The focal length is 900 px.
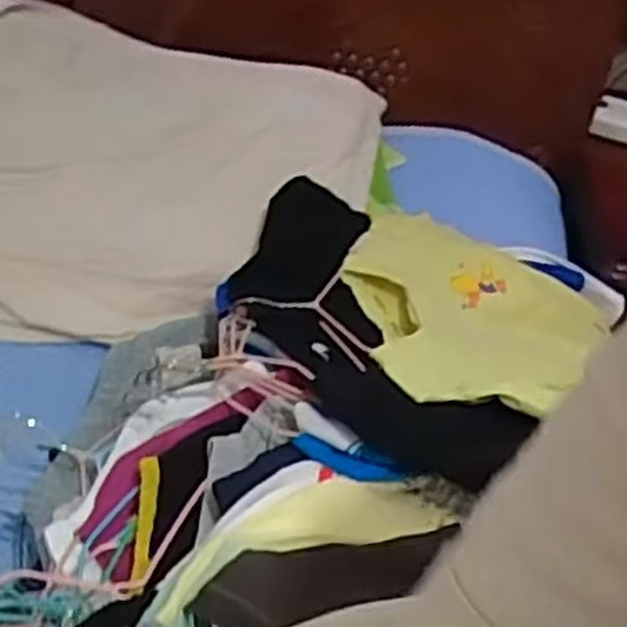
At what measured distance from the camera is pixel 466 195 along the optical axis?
1.16 meters

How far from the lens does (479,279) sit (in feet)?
3.13

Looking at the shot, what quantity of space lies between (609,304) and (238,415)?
56.4 centimetres

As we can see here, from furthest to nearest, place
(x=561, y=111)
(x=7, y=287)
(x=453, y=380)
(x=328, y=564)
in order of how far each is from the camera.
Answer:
1. (x=561, y=111)
2. (x=7, y=287)
3. (x=453, y=380)
4. (x=328, y=564)

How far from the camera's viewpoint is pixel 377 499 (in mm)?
650

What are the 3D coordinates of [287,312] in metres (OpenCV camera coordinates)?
(-0.023, 0.000, 0.818)

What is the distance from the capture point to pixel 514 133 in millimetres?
1314

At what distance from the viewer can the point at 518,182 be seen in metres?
1.17

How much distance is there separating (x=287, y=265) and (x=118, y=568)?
39.7 centimetres

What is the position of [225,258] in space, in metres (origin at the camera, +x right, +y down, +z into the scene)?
(-0.092, -0.056, 0.944)

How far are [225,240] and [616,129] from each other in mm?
566

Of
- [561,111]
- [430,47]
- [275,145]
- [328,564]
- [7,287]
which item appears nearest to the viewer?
[328,564]

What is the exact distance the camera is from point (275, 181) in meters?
0.99

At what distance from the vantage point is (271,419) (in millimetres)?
734

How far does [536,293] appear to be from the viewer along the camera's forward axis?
98.0 cm

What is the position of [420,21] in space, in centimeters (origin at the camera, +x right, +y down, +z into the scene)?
(12.1, -33.4, 108.5)

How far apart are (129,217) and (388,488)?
16.98 inches

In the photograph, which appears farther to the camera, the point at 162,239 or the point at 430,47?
the point at 430,47

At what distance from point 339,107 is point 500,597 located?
2.454 ft

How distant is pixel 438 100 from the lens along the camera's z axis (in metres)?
1.22

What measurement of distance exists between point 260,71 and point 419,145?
0.681 feet

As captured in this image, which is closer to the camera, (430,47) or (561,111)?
(430,47)

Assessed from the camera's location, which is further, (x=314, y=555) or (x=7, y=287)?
(x=7, y=287)
